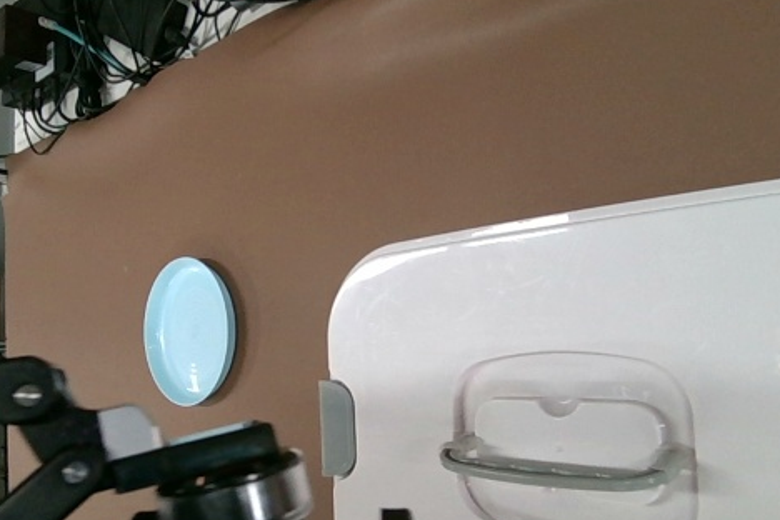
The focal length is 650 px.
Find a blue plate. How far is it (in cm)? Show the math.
Location: (190, 334)
Edge pixels: (190, 259), (190, 405)
Span in the image = 405 - 259 = 146 px
Real span ~ 18.2 cm
Distance = focal length * real span / span in the image = 650 * 18.2 / 146 = 81.0 cm
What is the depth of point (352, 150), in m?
0.641
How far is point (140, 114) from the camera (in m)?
0.933
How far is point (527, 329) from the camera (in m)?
0.344
